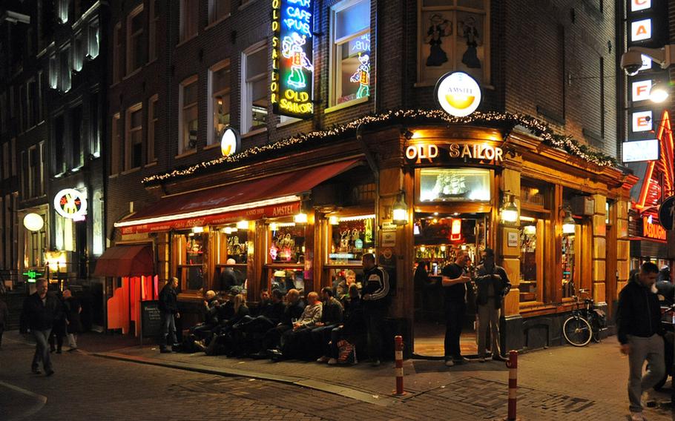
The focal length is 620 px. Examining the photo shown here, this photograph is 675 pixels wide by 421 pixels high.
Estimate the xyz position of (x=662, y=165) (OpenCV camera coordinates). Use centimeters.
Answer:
(856, -118, 1636)

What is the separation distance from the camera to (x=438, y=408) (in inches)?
316

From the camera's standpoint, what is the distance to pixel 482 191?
37.6 ft

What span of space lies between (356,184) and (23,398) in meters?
7.09

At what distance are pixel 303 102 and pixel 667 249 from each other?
7656 millimetres

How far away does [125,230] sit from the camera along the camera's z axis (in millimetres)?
18000

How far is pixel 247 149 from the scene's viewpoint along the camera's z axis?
16.0m

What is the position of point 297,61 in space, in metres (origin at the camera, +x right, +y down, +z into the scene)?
(-0.87, -3.25, 13.59)

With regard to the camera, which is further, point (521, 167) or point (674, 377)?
point (521, 167)

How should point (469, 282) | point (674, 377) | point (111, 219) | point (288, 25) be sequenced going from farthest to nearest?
point (111, 219)
point (288, 25)
point (469, 282)
point (674, 377)

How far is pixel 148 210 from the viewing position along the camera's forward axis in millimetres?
18500

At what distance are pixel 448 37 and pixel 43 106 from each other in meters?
24.2

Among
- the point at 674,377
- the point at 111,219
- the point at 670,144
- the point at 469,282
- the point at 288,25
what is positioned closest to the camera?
the point at 674,377

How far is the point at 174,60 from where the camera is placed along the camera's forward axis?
778 inches

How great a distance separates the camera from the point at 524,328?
40.0ft

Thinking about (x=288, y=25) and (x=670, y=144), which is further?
(x=670, y=144)

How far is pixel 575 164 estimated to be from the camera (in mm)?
14047

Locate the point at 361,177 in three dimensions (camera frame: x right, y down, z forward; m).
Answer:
(0.50, -0.68, 12.78)

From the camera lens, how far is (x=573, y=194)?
595 inches

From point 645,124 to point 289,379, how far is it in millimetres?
12598

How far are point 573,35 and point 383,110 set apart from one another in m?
5.81

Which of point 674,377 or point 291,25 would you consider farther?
point 291,25

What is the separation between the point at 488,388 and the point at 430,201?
3.71 m
